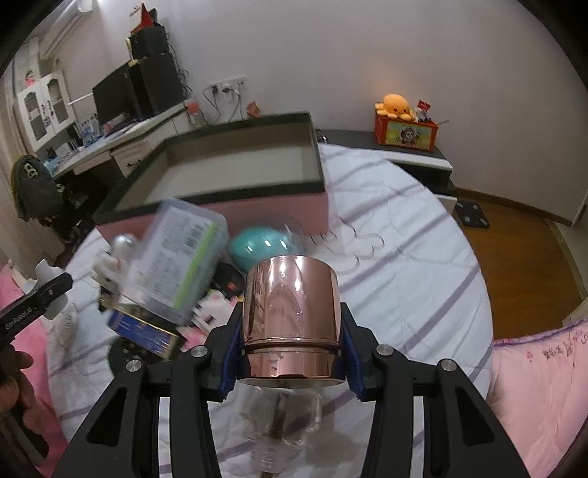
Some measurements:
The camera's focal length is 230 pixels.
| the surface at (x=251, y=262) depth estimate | 18.3 centimetres |
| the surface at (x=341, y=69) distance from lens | 91.6 centimetres |
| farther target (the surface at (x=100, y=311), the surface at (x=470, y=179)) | the surface at (x=470, y=179) |
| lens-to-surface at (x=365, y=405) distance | 11.4 centimetres |
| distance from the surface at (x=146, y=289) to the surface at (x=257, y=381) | 10.7 centimetres |
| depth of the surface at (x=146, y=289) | 13.6 centimetres |
